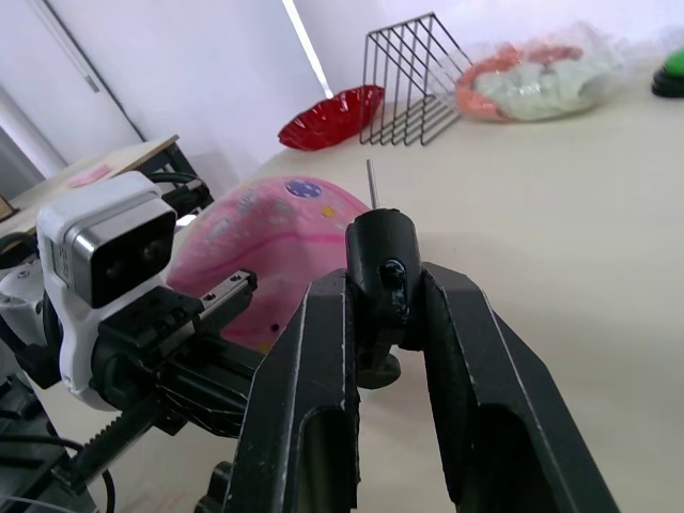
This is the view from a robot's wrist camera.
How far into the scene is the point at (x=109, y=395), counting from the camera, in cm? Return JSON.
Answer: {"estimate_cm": 18.8}
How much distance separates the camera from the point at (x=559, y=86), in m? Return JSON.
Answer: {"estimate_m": 0.508}
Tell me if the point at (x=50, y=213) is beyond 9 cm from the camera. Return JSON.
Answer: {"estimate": true}
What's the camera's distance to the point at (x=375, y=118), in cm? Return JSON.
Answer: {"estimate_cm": 83.1}
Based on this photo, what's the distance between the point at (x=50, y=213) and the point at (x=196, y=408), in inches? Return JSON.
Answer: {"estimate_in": 3.8}
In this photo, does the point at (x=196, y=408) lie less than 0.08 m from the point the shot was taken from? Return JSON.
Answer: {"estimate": false}
